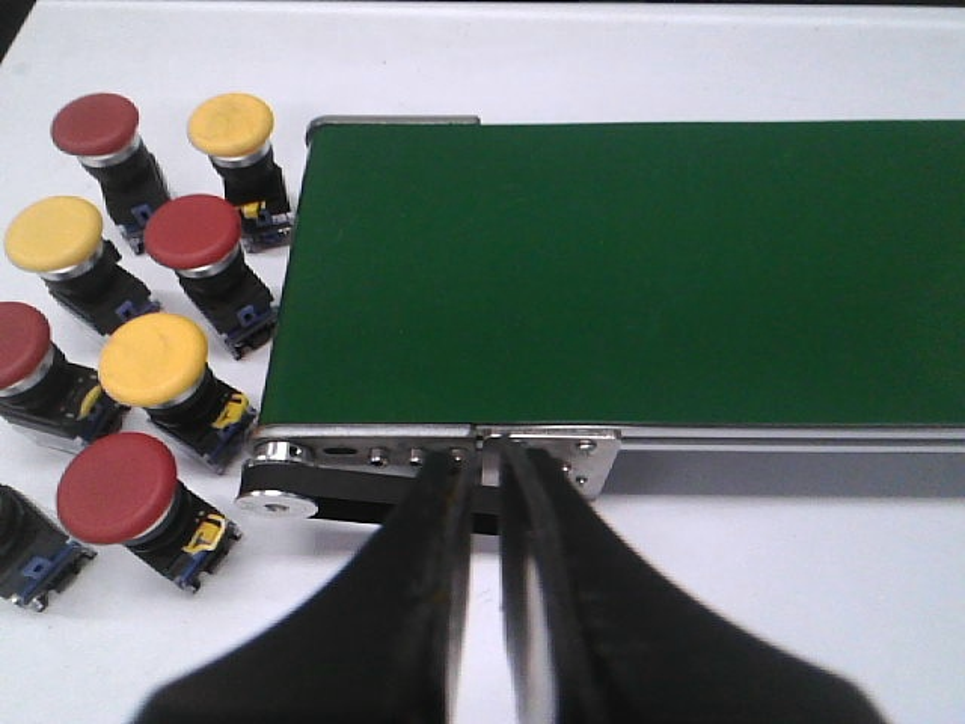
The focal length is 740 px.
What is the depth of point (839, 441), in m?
0.266
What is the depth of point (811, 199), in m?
0.311
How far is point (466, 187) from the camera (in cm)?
31.8
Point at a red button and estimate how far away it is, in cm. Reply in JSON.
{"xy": [118, 486], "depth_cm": 24.8}
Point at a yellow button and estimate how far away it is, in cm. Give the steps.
Pixel: (156, 358)
Edge pixels: (100, 359), (205, 359)
Size in pixels = 205 - 100 = 105 px
Actual size ≈ 3.8 cm
Depth = focal length × actual size / size in pixels = 740 × 3.8 / 105 = 26.8 cm
